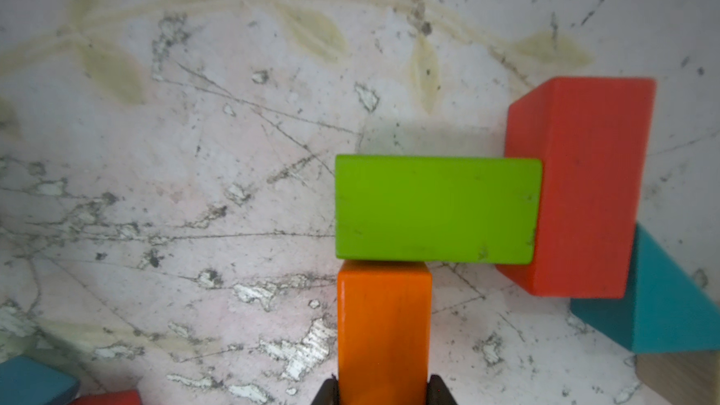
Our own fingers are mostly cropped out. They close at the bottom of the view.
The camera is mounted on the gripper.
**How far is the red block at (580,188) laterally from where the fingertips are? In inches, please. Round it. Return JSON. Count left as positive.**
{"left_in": -2}

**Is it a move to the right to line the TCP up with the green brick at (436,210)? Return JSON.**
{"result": true}

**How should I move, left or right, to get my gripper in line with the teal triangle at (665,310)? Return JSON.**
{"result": "right"}

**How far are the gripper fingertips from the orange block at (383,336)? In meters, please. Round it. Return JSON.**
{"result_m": 0.02}

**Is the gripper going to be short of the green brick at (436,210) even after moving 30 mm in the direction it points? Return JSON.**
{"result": false}

